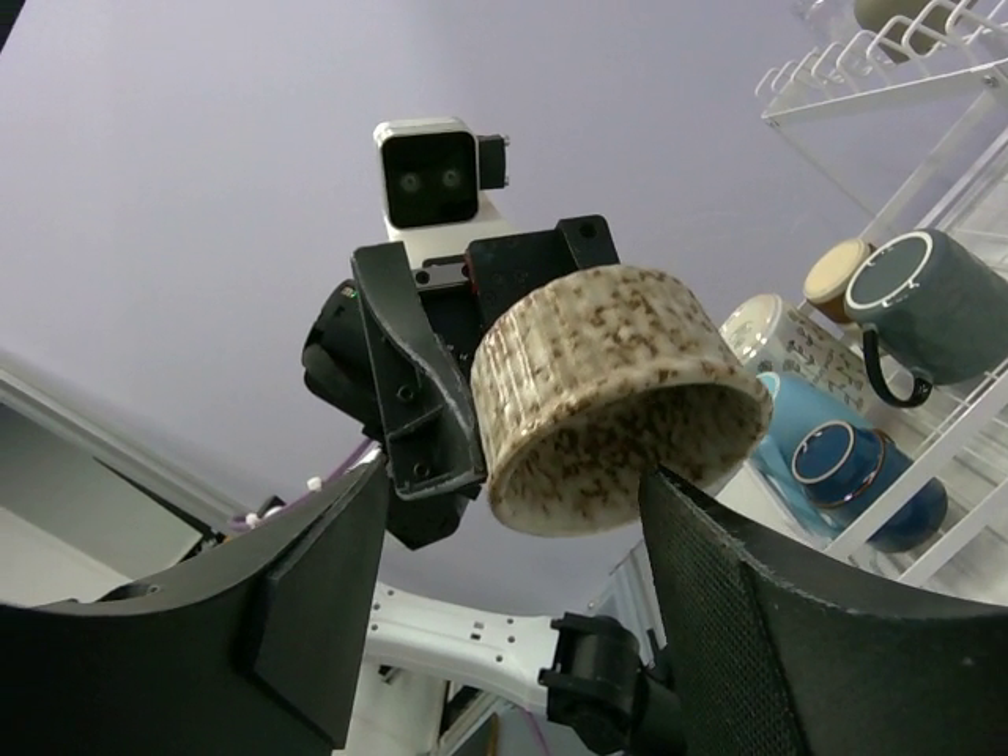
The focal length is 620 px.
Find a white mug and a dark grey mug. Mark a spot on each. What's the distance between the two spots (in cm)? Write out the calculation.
White mug: pixel (767, 334), depth ≈ 50.0 cm
Dark grey mug: pixel (925, 303), depth ≈ 42.3 cm
Difference in the image plane ≈ 8.0 cm
Depth difference = 50.0 − 42.3 = 7.7 cm
Straight-line distance = √(difference in the image plane² + depth difference²) = √(8.0² + 7.7²) = 11.1 cm
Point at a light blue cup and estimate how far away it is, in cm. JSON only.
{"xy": [804, 408], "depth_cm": 44.8}
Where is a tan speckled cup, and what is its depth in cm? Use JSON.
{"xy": [607, 378], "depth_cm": 12.3}
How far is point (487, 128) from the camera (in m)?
0.63
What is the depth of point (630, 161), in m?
0.64
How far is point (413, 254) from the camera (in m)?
0.27
